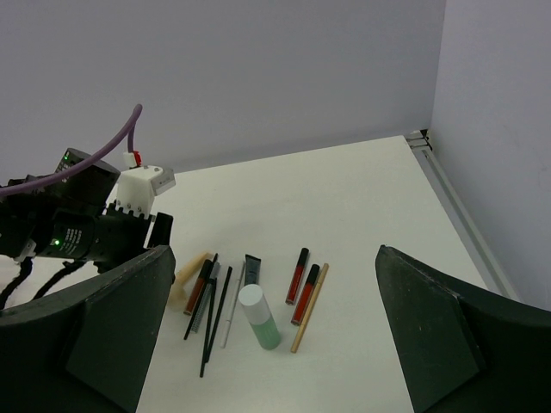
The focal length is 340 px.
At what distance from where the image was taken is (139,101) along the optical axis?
73.7 cm

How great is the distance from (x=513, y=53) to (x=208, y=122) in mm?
571

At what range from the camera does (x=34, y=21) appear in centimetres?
62.5

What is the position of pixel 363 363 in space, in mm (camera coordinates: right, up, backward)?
(115, -200, -426)

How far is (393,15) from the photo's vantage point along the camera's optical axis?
0.625 meters

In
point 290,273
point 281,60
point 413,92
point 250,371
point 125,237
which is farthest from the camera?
point 413,92

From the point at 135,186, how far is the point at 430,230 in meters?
0.455

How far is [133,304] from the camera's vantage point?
0.110 m

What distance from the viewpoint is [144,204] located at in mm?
421

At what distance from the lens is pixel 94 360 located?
0.086 metres

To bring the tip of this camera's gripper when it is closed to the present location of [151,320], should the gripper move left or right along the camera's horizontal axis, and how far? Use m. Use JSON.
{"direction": "left", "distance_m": 0.045}

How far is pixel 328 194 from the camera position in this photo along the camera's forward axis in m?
0.671

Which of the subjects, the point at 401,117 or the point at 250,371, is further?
the point at 401,117

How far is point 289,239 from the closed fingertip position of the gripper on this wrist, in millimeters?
457

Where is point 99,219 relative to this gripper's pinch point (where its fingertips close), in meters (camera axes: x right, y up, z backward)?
(-0.188, 0.005, -0.217)

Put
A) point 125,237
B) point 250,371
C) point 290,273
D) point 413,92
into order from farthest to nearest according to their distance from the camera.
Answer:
point 413,92 → point 290,273 → point 250,371 → point 125,237

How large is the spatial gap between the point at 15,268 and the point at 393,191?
2.551 feet

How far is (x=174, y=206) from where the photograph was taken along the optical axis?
740mm

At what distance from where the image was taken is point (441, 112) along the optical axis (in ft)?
2.332

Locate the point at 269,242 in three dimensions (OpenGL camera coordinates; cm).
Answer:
(-0.5, -6.6, -60.9)

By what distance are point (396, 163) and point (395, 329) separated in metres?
0.624

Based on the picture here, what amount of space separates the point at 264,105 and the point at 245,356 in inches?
20.23

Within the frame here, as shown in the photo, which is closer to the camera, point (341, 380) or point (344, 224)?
point (341, 380)

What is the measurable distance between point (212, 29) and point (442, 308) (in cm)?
67.7

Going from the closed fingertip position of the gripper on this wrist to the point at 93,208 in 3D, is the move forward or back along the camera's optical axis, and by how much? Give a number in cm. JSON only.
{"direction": "forward", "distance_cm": 20.4}

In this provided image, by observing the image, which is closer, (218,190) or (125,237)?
(125,237)

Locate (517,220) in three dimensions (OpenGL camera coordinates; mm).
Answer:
(355, -22, -486)
